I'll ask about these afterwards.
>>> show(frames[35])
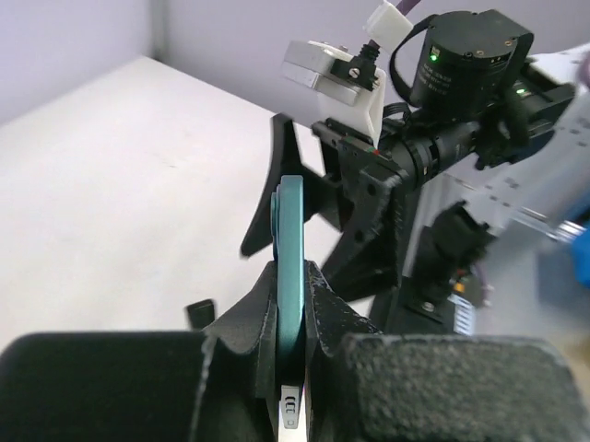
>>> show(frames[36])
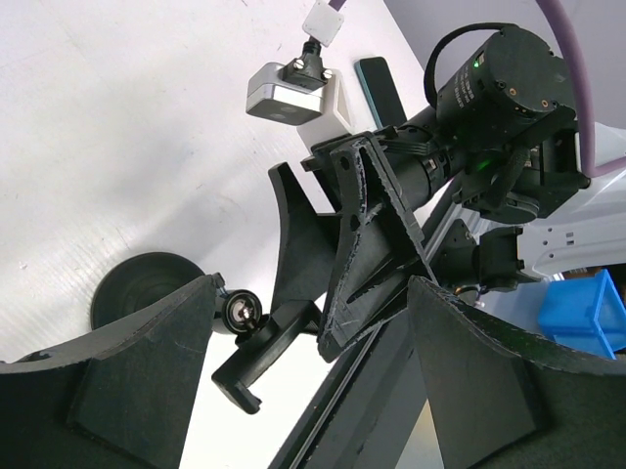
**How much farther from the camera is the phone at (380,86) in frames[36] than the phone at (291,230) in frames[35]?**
49.6 centimetres.

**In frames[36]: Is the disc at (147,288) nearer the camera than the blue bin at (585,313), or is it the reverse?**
The disc.

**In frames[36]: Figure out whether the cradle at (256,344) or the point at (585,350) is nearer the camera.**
The cradle at (256,344).

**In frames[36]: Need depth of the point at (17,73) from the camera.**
About 32.4 centimetres.

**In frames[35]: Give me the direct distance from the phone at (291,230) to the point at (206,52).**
About 86.6 centimetres.

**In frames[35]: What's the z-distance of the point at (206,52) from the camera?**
About 84.7 centimetres.

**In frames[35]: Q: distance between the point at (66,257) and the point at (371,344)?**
About 56.9 centimetres.

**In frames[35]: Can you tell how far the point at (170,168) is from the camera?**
About 65.2 centimetres.

